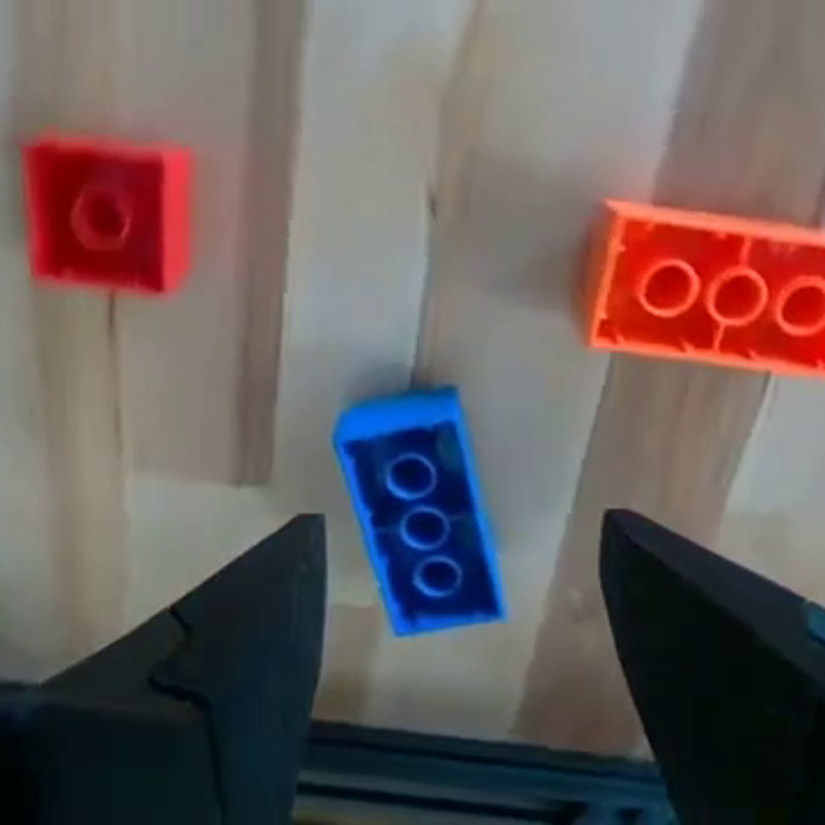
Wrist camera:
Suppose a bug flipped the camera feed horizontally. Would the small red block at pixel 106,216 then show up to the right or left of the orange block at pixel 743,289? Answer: right
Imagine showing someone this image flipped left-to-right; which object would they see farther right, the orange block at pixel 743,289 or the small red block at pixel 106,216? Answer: the small red block
